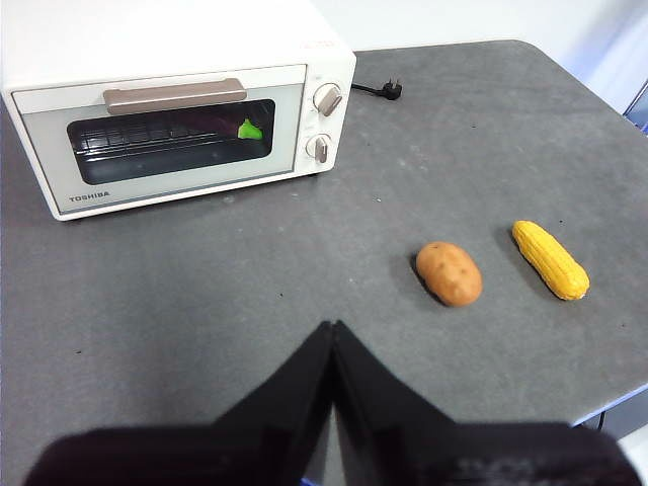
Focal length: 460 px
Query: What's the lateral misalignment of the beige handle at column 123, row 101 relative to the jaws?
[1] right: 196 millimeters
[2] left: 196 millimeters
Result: 2
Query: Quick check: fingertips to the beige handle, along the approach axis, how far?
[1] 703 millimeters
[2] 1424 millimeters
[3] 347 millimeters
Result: 3
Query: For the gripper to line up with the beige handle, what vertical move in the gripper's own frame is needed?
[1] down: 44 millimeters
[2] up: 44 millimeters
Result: 2
